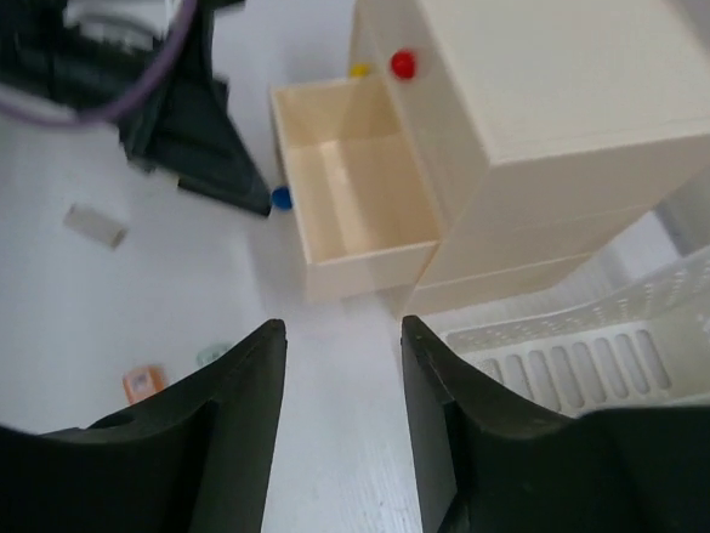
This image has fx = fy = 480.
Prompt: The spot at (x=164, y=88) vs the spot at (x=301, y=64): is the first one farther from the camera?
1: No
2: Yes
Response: 1

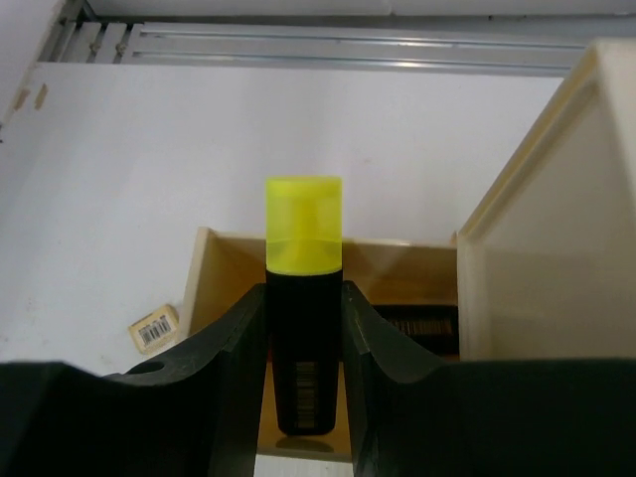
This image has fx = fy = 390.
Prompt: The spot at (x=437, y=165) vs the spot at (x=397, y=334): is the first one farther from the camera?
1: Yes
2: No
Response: 1

